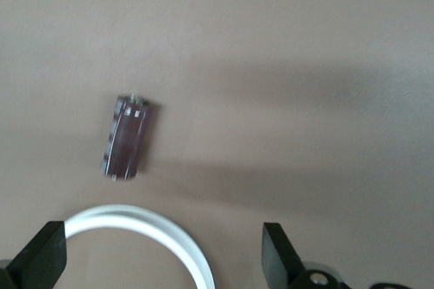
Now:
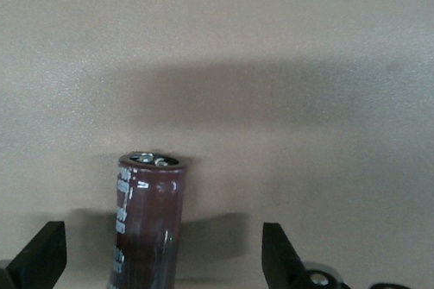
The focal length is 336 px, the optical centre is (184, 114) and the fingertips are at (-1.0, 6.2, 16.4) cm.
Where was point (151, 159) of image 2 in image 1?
[134, 100]
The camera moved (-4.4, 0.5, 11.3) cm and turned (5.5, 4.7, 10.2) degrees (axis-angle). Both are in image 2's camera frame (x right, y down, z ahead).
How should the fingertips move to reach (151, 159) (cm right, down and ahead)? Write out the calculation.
Match in image 1: (134, 100)
Lens distortion: small
With the camera's turn undone = (134, 100) rotated by (-5.5, -4.7, -10.2) degrees = (107, 144)
Shift in x = 107 - 151 = -44 px
Pixels from centre = 107 - 184 = -77 px
Depth = (focal length * move right - pixels from centre * move ahead) / shift = (336 * (-4.4) - (-77) * 11.3) / (-44) = (-1478.4 - (-870.1)) / (-44) = -608.3 / (-44) = 13.8 cm
Right of the camera = (x - centre x) * depth / focal length = (151 - 184) * 13.8 / 336 = -1.4 cm
Down from the camera = (y - centre y) * depth / focal length = (159 - 114) * 13.8 / 336 = 1.8 cm
Offset = (right, down, depth) - fingertips = (-1.4, 1.8, 13.8) - (-1.0, 6.2, 16.4) = (-0.4, -4.4, -2.6) cm
Between the fingers? no
